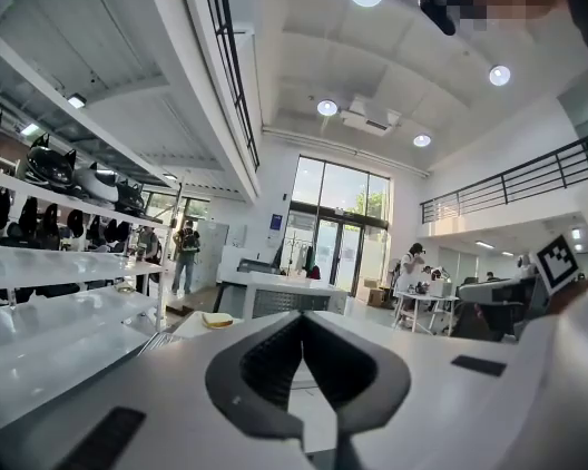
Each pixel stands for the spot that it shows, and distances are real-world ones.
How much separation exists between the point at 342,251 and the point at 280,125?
174.20 inches

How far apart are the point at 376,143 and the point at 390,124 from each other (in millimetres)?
1018

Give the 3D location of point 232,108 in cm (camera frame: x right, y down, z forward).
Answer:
(-81.4, -163.8, 180.7)

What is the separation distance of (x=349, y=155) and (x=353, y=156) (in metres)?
0.15

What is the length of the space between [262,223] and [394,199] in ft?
14.12

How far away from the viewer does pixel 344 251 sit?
16.640 feet

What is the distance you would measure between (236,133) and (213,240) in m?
2.97

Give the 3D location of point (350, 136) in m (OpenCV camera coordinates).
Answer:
(1.781, -3.138, 4.723)

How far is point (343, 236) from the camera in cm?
511.3

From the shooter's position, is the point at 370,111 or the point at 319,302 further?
the point at 370,111

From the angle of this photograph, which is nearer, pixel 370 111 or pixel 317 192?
pixel 370 111

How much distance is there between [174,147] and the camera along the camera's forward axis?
265.6 centimetres

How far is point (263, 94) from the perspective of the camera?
3.55 m

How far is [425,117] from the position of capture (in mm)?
3296

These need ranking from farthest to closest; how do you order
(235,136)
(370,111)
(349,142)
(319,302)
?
(349,142) → (370,111) → (235,136) → (319,302)

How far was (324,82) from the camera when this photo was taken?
331.7 cm

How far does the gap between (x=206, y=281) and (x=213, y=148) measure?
3361 millimetres

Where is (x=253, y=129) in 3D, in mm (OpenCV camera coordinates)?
(-1069, -2729, 3880)

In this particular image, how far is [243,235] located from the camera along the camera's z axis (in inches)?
181.35

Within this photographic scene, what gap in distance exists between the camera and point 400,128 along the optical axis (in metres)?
4.00

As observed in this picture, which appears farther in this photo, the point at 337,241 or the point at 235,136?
the point at 337,241

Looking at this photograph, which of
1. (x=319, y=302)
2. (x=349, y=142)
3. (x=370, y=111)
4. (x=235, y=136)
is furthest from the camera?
(x=349, y=142)

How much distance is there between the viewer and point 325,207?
5.12 metres
